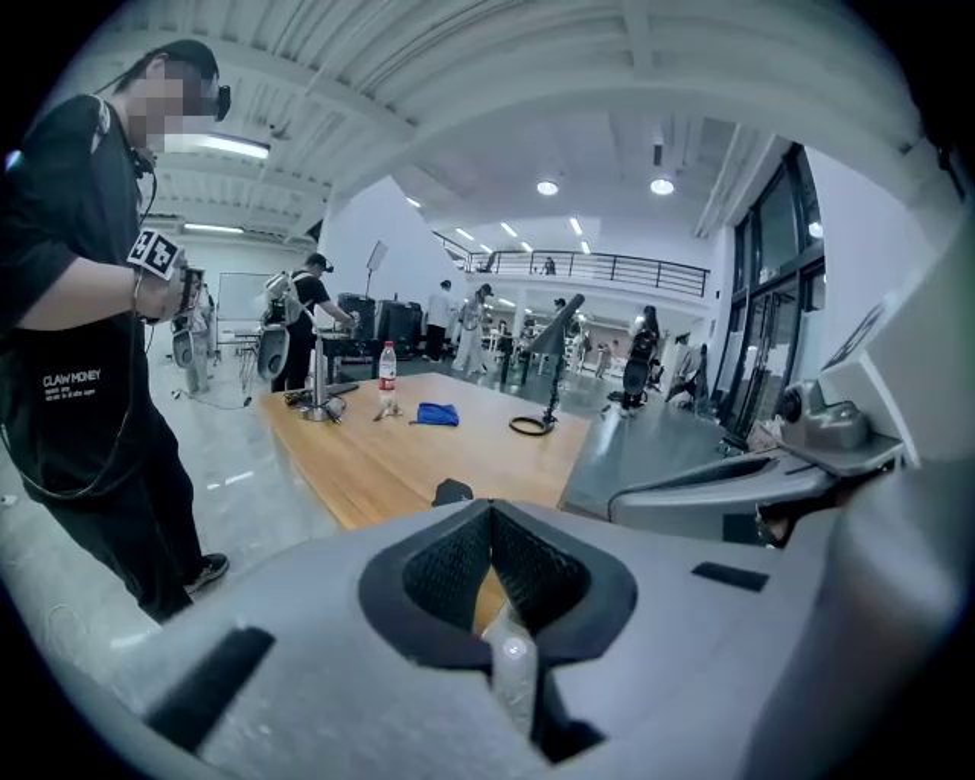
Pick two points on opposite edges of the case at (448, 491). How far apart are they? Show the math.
Physical size ≈ 6.4 cm
Opposite edges: (434, 494), (470, 487)
Size in pixels = √((470 - 434)² + (494 - 487)²) = 37 px
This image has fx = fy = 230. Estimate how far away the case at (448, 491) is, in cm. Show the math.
Depth = focal length · physical size / size in pixels = 230 · 6.4 / 37 = 39.8 cm
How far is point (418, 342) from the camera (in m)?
4.61
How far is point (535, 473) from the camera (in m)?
0.57
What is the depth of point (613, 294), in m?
5.32
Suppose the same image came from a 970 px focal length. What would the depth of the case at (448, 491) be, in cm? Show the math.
Depth = focal length · physical size / size in pixels = 970 · 6.4 / 37 = 167.8 cm
